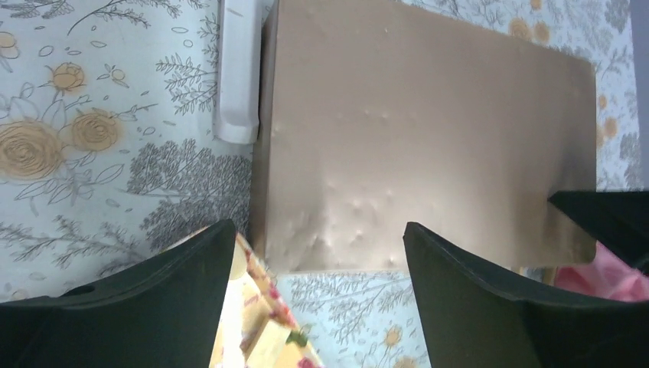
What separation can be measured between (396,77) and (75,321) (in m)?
0.235

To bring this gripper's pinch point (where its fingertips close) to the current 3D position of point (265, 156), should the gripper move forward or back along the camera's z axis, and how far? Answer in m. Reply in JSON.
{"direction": "forward", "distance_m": 0.066}

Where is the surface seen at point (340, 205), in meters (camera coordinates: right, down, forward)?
(0.010, 0.012, 0.222)

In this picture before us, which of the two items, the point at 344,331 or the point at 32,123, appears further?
the point at 344,331

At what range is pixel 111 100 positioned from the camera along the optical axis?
230 mm

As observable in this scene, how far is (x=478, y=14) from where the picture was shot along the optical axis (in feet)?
1.211

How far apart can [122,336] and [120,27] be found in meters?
0.245

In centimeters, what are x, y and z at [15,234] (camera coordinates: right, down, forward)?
(-19.8, 3.0, 20.7)

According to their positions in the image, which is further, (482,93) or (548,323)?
(482,93)

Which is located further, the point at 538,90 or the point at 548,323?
the point at 538,90

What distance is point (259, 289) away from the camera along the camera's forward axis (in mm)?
263

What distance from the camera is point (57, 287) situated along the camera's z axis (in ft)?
0.704

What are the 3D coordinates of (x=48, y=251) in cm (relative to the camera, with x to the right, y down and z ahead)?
(-18.2, 4.2, 21.3)

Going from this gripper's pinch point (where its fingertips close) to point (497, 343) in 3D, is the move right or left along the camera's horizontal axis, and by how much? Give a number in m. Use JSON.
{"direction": "right", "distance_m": 0.040}

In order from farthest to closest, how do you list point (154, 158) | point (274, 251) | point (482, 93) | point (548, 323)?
point (482, 93), point (154, 158), point (274, 251), point (548, 323)

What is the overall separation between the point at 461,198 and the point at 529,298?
205 mm

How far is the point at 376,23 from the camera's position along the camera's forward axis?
0.779 ft

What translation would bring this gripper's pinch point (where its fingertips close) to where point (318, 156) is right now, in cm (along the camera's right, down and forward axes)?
(-0.3, -3.9, 6.8)

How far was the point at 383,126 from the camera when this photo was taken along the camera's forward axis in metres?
0.237

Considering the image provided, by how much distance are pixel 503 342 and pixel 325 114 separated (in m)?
0.176

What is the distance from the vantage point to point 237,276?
24.1cm

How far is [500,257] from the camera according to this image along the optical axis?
0.271 m

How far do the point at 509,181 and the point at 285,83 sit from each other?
202 mm

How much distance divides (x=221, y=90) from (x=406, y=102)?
140mm

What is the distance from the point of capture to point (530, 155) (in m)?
0.287

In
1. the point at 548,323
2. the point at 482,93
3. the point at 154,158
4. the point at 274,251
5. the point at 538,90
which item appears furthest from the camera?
the point at 538,90

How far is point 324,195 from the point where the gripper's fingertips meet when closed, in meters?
0.070
